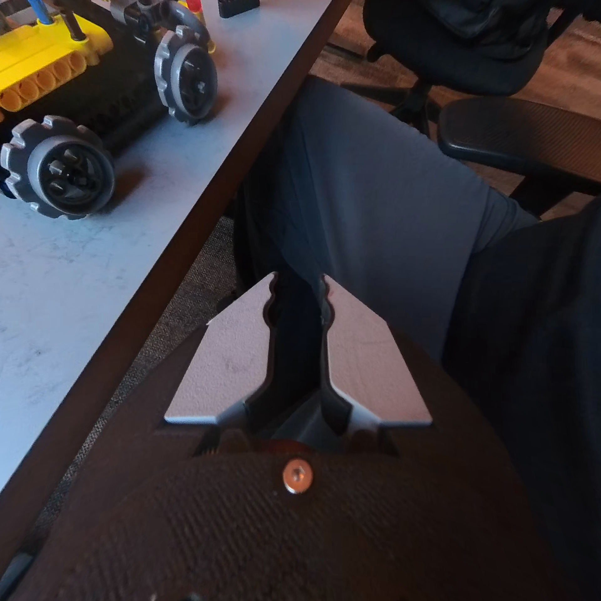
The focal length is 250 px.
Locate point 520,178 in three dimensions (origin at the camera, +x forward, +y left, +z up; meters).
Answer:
(1.167, -1.019, 0.564)

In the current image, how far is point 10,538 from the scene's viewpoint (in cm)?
9.2

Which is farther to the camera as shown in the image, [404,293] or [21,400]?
[404,293]

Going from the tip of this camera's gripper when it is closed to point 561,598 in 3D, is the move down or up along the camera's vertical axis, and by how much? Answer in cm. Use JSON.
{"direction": "down", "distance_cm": 6.1}

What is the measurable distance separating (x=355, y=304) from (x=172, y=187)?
115 mm

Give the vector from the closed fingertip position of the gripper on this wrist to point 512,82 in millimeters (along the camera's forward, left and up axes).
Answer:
(524, -569, 569)

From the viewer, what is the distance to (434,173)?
246 mm

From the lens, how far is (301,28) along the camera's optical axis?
0.202 metres

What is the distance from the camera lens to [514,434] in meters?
0.137

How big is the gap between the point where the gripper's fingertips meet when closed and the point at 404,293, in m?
0.101

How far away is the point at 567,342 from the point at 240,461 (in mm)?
167

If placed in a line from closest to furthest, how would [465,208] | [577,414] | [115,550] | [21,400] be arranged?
[115,550]
[21,400]
[577,414]
[465,208]

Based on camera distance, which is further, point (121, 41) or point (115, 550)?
point (121, 41)

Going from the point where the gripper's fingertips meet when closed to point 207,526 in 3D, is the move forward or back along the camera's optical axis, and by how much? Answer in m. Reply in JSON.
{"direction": "back", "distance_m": 0.109}

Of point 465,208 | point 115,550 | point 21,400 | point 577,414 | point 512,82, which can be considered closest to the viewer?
point 115,550

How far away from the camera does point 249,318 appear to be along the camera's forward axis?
0.098 m

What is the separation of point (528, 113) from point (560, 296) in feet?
0.812

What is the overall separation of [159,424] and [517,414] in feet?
0.573

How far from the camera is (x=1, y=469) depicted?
0.087m

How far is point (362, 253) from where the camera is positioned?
218mm

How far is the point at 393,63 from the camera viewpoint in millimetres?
1332

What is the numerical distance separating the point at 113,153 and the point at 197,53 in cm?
6.8

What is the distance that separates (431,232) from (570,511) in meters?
0.191

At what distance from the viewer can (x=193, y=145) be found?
5.79 inches

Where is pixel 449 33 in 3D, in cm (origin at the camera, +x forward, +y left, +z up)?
(65.6, -38.6, 69.5)

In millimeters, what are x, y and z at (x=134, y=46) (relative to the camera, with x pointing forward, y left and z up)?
(127, 84, 128)

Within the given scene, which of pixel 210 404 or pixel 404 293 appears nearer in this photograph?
pixel 210 404
